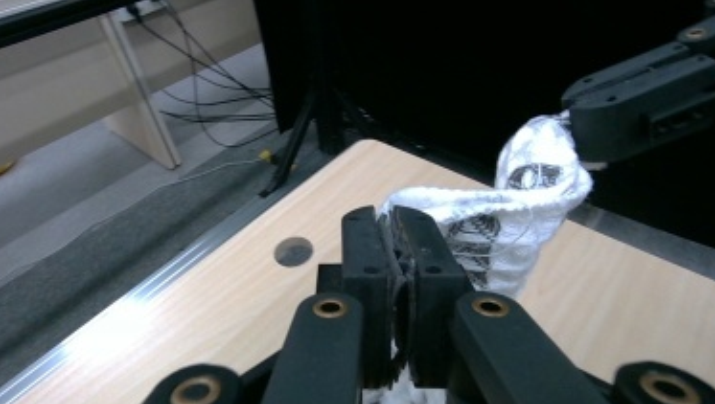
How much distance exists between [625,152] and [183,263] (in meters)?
1.356

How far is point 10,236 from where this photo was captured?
4.785 ft

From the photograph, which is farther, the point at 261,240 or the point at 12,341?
the point at 12,341

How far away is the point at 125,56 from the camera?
1.357 meters

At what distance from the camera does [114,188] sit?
1.630 m

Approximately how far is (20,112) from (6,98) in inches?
1.93

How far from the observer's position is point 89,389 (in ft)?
1.319

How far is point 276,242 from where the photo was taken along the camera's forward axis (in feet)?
1.744

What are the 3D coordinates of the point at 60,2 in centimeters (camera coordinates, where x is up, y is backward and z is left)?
(40.1, -82.9, 59.8)

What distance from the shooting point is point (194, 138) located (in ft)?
6.074

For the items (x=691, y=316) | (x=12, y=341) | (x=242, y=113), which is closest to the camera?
(x=691, y=316)

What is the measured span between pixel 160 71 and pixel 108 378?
1340mm

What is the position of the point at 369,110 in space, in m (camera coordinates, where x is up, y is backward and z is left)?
(0.341, -1.558, -0.041)

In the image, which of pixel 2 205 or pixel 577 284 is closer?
pixel 577 284

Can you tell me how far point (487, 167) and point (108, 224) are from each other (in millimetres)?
1350

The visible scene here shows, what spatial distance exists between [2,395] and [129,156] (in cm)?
103.8

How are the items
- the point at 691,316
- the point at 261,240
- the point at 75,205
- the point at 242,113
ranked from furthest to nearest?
the point at 242,113
the point at 75,205
the point at 261,240
the point at 691,316

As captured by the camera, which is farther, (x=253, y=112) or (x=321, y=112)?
(x=253, y=112)

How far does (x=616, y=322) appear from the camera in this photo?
421 millimetres

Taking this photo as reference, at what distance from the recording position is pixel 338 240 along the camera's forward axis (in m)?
0.526

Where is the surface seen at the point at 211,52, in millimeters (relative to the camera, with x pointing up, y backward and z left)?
(581, -1617, 568)

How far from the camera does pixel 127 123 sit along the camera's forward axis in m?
1.744
